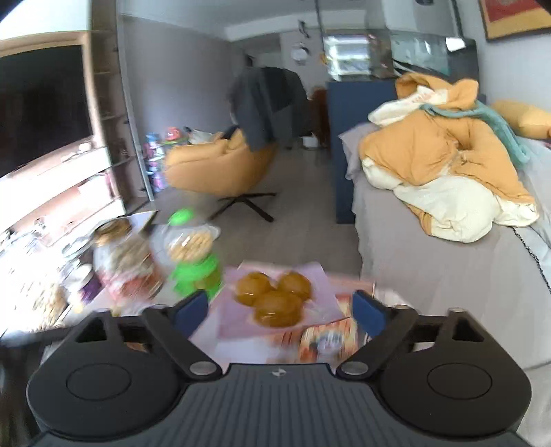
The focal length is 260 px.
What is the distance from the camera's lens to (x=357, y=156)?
1.131 metres

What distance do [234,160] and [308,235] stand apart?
2.082 feet

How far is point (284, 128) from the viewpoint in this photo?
127.7 cm

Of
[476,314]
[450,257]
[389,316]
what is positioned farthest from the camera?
[450,257]

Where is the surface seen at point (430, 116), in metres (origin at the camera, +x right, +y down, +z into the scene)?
(0.555, -0.423, 0.749)

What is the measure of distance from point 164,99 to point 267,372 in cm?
358.1

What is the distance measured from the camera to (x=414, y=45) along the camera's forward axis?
1.095 meters

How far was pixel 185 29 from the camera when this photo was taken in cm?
281.3

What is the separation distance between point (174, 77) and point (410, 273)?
370.2 centimetres

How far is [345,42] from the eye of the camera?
115.4 centimetres

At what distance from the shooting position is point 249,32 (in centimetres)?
383.3

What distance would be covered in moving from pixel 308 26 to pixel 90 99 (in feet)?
12.034

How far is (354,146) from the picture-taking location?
3.980 feet

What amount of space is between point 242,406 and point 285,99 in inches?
55.67

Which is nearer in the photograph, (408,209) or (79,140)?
(408,209)

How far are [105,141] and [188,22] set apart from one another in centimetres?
264.2

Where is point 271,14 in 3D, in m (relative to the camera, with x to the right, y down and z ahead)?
(-0.142, -3.960, 3.403)

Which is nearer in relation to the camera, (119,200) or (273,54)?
(119,200)

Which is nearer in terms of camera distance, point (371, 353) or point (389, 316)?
point (371, 353)

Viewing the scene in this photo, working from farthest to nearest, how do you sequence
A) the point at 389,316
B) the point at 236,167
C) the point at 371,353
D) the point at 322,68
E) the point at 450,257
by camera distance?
the point at 322,68 > the point at 236,167 > the point at 450,257 > the point at 389,316 > the point at 371,353

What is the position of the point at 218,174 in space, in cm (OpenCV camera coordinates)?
(-37.4, -35.4, 150.6)

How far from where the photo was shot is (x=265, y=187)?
92.56 inches

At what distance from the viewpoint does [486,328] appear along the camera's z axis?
33.3 centimetres
